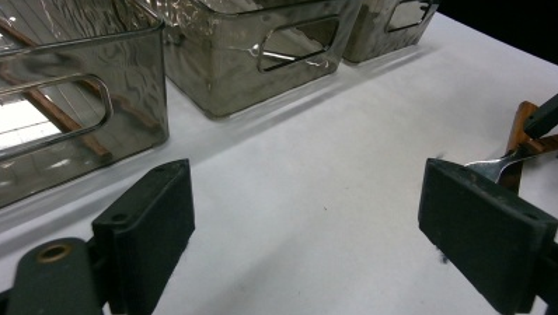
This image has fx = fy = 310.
How distant is the fork at (499, 167) from the spot at pixel (373, 163)?
Answer: 4.1 in
How distant is the spot at pixel (449, 118) from the spot at pixel (4, 130)?
Answer: 13.2 in
How distant is the spot at pixel (491, 129) from the spot at pixel (401, 97)?
Answer: 3.5 in
How distant is the spot at pixel (398, 174) from the spot at pixel (512, 163)?
Answer: 4.0 in
The fork at (499, 167) is how far from the camera?
Answer: 9.2 in
